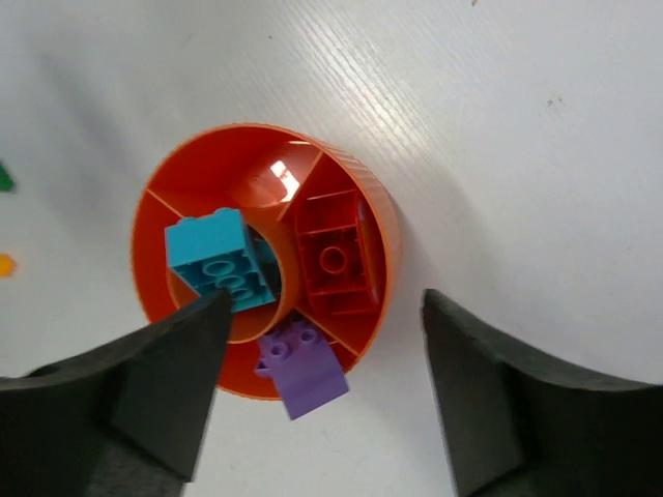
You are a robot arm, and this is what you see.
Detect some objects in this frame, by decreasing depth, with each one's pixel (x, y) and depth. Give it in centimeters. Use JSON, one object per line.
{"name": "purple toy block", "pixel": [300, 362], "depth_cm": 19.8}
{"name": "red toy block", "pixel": [338, 271], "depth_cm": 19.4}
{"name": "blue toy block", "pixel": [266, 258], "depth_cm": 19.2}
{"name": "orange round container", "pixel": [332, 230], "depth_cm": 18.8}
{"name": "blue toy block", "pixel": [217, 250], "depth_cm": 16.1}

